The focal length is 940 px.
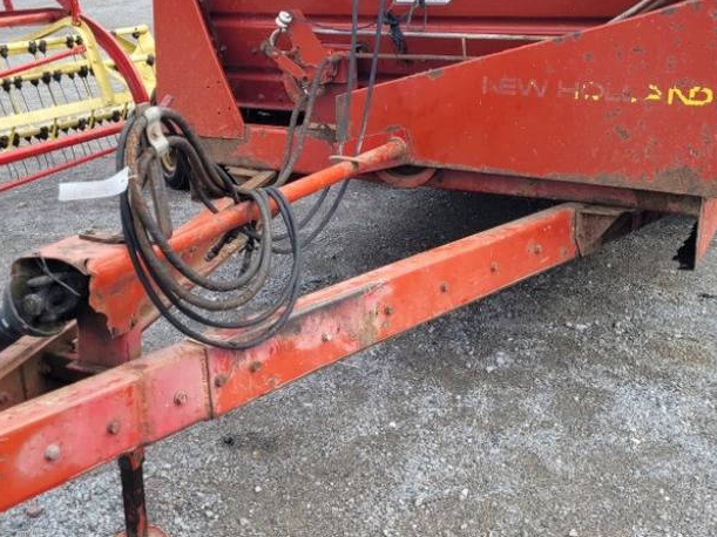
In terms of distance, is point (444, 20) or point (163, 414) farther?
point (444, 20)

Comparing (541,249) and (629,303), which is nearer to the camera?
(541,249)

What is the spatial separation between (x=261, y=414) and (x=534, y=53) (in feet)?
4.89

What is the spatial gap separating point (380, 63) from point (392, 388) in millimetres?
1315

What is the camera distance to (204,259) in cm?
267

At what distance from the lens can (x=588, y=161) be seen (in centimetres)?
313

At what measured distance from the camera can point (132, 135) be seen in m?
1.97

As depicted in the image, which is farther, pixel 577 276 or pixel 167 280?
pixel 577 276

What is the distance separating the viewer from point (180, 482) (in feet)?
9.05

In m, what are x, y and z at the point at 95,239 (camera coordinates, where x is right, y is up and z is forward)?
(-0.61, 0.07, 2.17)

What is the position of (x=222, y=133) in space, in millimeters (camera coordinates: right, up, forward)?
(-571, 568, 3906)

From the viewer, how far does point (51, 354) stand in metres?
2.32

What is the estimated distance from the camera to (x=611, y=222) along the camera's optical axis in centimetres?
329

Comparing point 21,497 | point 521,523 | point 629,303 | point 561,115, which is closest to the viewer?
point 21,497

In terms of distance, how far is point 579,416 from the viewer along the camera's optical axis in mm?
3081

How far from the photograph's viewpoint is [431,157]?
3406mm

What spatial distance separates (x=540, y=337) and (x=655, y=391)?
53cm

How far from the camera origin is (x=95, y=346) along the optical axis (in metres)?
2.22

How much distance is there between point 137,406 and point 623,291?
2.51 m

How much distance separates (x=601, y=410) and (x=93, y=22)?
424cm

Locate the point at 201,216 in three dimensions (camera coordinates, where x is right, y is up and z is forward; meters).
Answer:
(-0.43, 0.14, 2.56)

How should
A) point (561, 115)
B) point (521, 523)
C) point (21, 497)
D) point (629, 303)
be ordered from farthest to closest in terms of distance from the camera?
point (629, 303) > point (561, 115) > point (521, 523) > point (21, 497)

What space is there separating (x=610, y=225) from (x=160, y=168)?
1.83 meters
